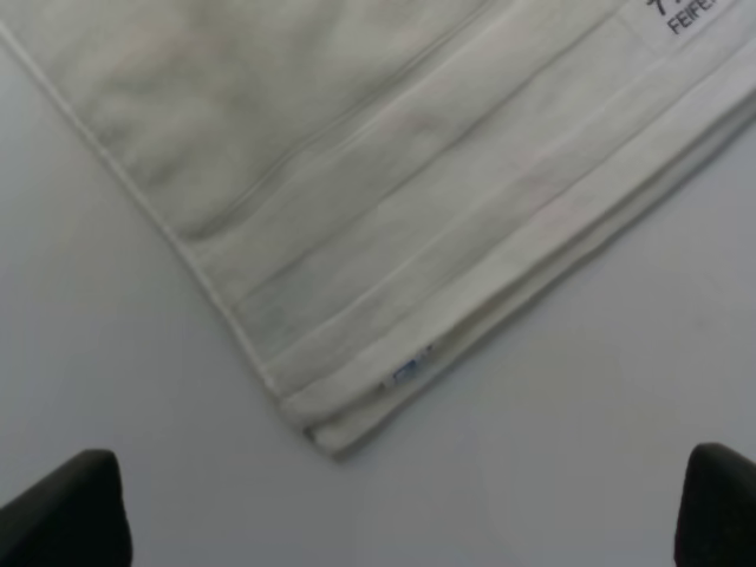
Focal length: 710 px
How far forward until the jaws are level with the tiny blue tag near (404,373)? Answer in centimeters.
18.9 cm.

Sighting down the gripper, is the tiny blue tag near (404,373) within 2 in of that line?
no

